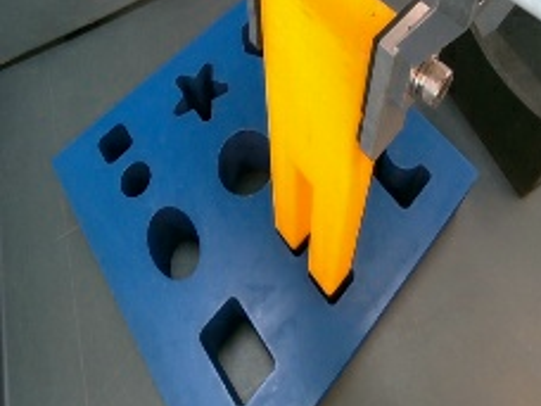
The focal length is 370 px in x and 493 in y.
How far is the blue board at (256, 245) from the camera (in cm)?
25.6
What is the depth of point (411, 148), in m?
0.276
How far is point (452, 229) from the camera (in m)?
0.302
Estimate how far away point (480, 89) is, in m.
0.316
